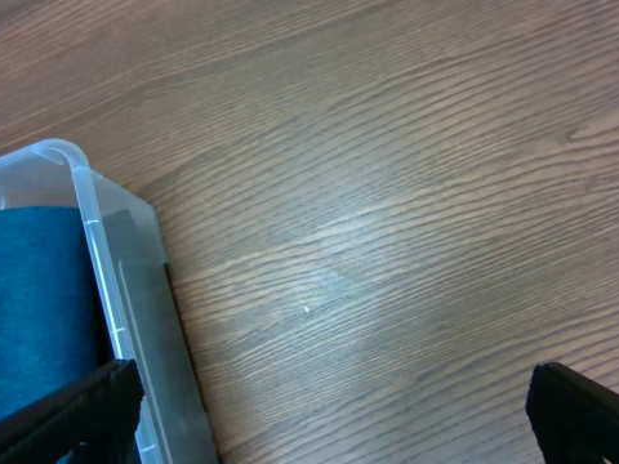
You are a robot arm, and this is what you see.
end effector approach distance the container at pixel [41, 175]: 26.5 centimetres
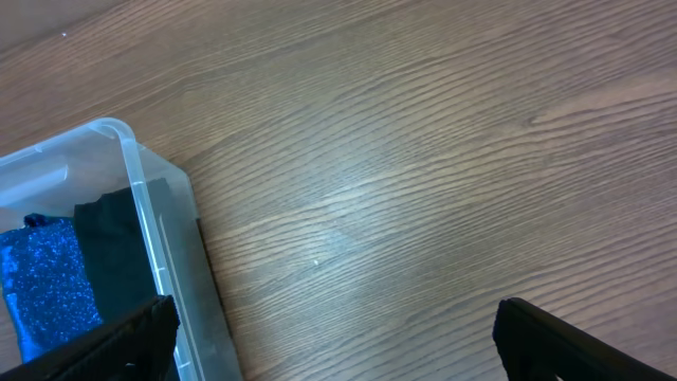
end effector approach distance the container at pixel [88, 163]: 27.1 centimetres
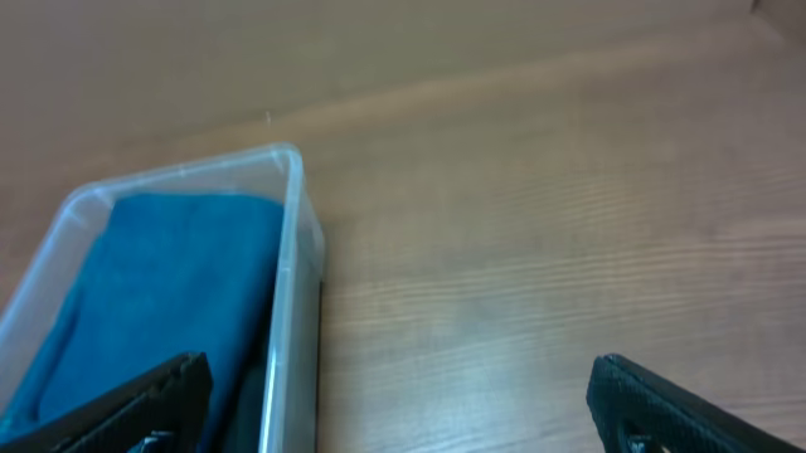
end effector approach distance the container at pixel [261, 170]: 37.3 centimetres
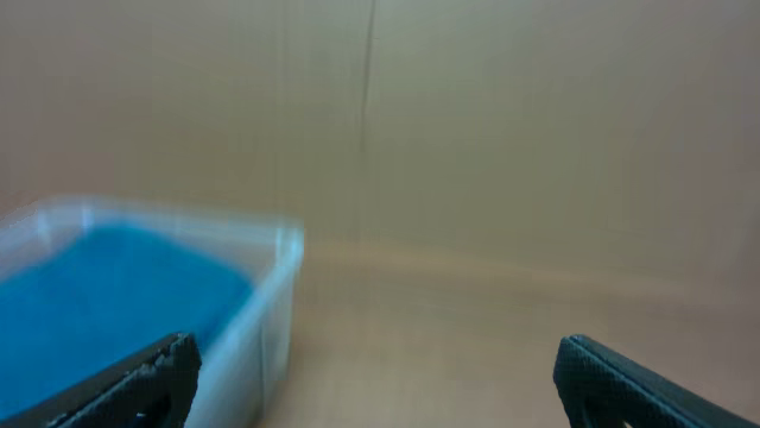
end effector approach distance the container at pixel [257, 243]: 27.1 centimetres
